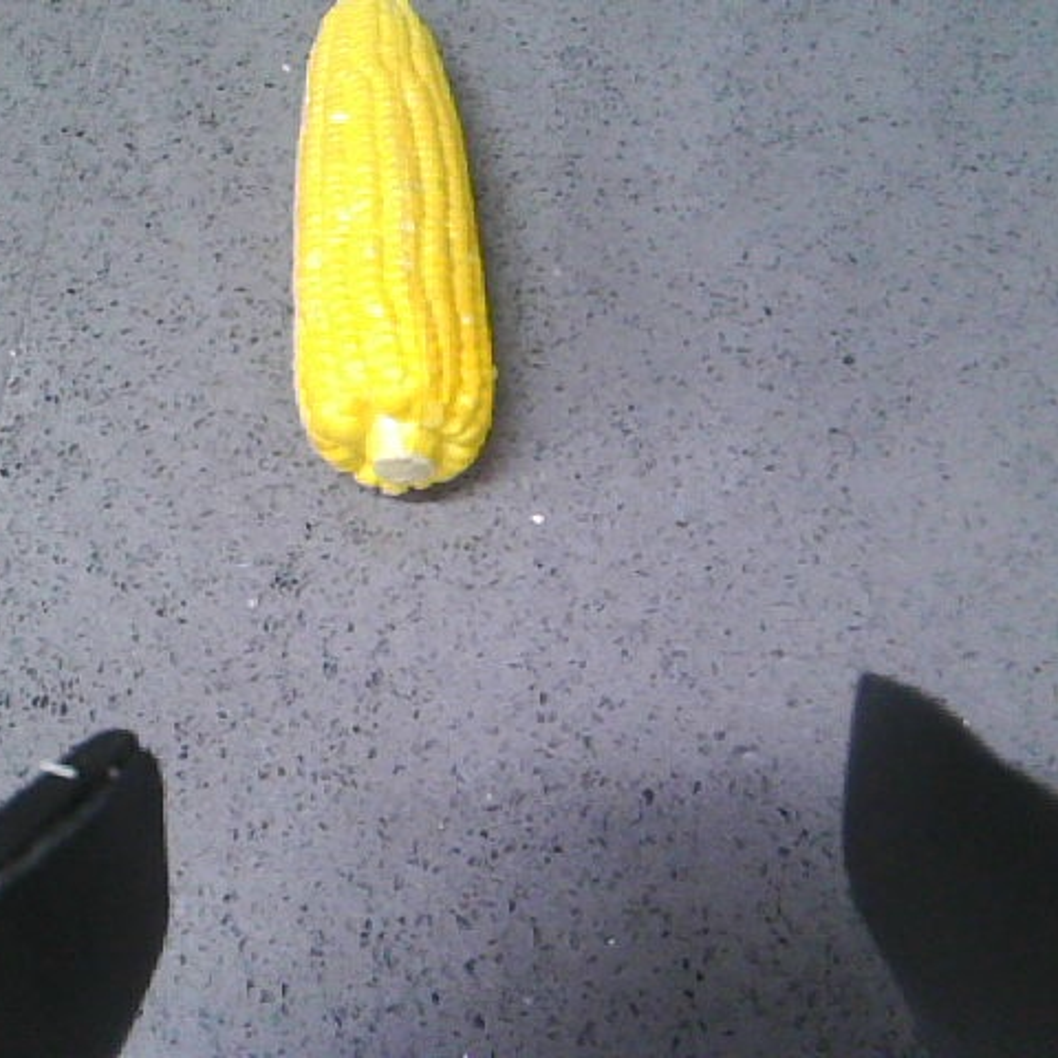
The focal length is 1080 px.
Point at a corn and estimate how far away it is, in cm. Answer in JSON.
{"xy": [393, 358], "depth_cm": 25.4}
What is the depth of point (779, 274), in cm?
32.6
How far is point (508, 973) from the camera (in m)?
0.237
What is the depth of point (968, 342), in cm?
31.5
